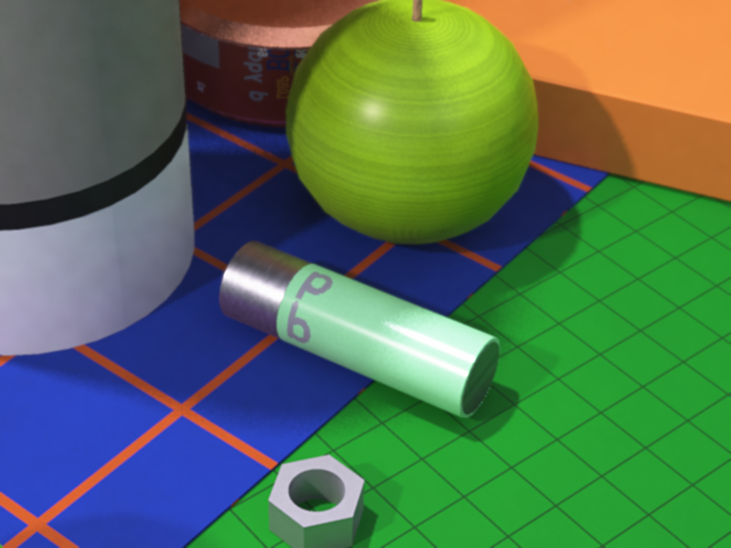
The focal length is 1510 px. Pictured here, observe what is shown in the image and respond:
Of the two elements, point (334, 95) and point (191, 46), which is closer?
point (334, 95)

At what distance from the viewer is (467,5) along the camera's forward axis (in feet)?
1.533

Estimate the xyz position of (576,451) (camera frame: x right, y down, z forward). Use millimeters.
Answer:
(51, 43, 362)

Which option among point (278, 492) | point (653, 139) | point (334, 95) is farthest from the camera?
point (653, 139)

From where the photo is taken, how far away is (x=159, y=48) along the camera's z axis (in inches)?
14.03

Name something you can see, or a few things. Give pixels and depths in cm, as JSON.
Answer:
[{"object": "battery", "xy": [360, 328], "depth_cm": 36.5}]

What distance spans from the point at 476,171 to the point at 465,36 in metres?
0.035

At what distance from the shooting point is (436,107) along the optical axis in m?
0.377

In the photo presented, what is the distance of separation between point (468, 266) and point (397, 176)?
0.044 metres

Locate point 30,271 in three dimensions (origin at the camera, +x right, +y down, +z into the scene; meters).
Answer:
(-0.081, -0.001, 0.365)

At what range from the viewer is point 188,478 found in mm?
351

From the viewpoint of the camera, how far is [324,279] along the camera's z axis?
0.375 m

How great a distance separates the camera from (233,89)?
452 mm

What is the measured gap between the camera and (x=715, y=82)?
0.436 metres

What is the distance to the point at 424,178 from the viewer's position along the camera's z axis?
38.1 centimetres

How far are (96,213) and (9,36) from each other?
0.054 metres

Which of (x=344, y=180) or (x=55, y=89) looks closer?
(x=55, y=89)

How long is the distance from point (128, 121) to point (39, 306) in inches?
2.10
